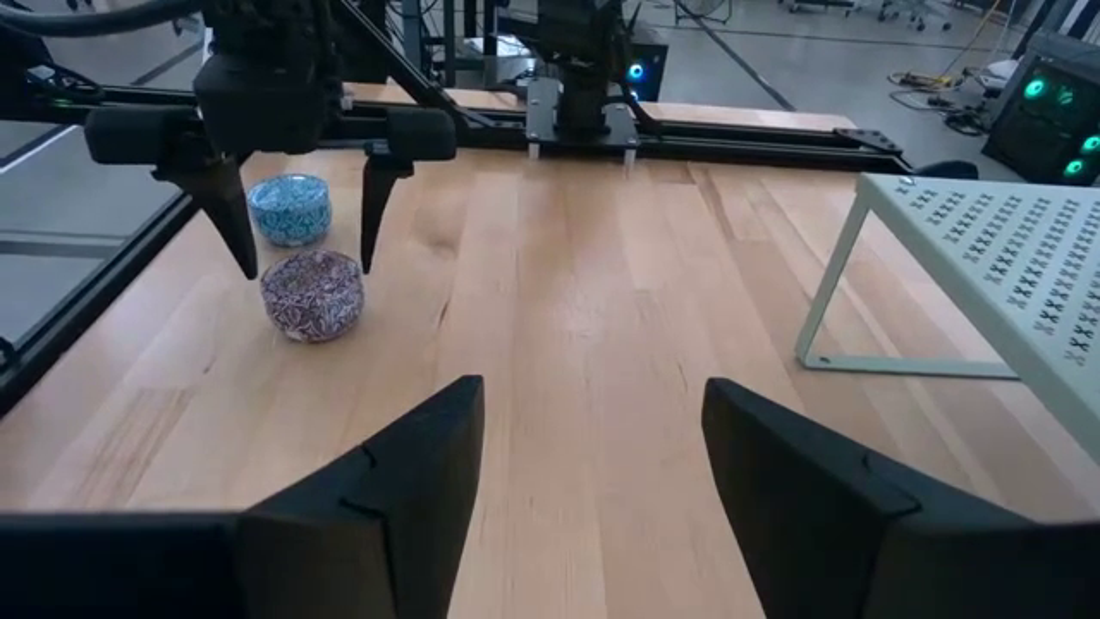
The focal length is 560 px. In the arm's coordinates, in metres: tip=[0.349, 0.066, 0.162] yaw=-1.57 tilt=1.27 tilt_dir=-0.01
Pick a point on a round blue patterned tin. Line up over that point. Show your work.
Round blue patterned tin: at (287, 198)
Going straight down, the gripper lands: below the picture
Offset right in the picture ≈ -0.213 m
Offset up in the picture ≈ 0.324 m
Picture right, in the arm's axes = (cos(yaw), sin(yaw)) = (cos(-1.57), sin(-1.57)) = (0.001, -1.000)
Picture up, in the arm's axes = (-sin(yaw), cos(yaw)) = (1.000, 0.001)
Move = offset right * picture right + offset up * picture up = -0.213 * (0.001, -1.000) + 0.324 * (1.000, 0.001) = (0.324, 0.213) m
Goal = tip + move = (0.349, 0.066) + (0.324, 0.213) = (0.673, 0.279) m
Distance to move = sqrt(0.324^2 + 0.213^2) = 0.388 m
Lined up already (within 0.02 m)? 0.388 >= 0.02, so no
